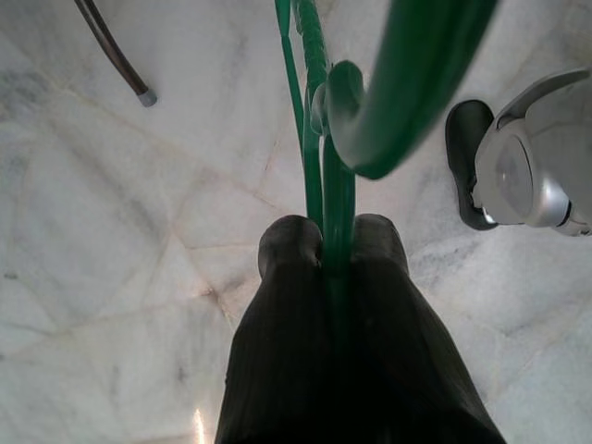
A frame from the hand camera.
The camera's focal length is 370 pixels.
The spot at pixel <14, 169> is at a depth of 67.6 cm.
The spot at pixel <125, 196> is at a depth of 65.4 cm.
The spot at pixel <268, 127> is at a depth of 57.2 cm.
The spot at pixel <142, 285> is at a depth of 71.6 cm.
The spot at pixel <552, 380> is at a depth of 63.1 cm.
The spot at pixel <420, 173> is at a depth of 56.2 cm.
